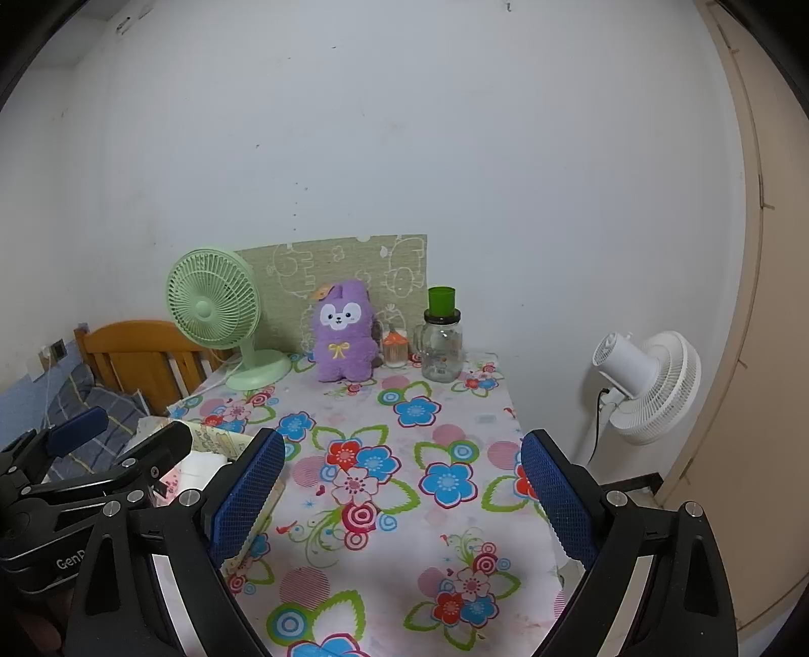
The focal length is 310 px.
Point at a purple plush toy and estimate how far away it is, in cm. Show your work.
Location: (347, 347)
Edge pixels: (314, 332), (370, 330)
Size in the image = sqrt((370 - 314)**2 + (332 - 330)**2) = 56 px
Real size ~ 12.4 cm
Depth = focal length * real size / size in the image = 310 * 12.4 / 56 = 68.6 cm
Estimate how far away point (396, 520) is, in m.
0.345
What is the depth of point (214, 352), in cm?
76.6
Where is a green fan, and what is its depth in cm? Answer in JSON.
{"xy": [212, 293], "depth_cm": 49.5}
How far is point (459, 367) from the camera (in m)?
0.634
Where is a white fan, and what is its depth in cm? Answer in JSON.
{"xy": [656, 379], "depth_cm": 52.4}
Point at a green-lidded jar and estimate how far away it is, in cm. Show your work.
Location: (439, 338)
Edge pixels: (435, 286), (440, 381)
Size in the image = sqrt((440 - 435)**2 + (381 - 286)**2) = 95 px
Real size ~ 19.0 cm
Depth = focal length * real size / size in the image = 310 * 19.0 / 95 = 62.0 cm
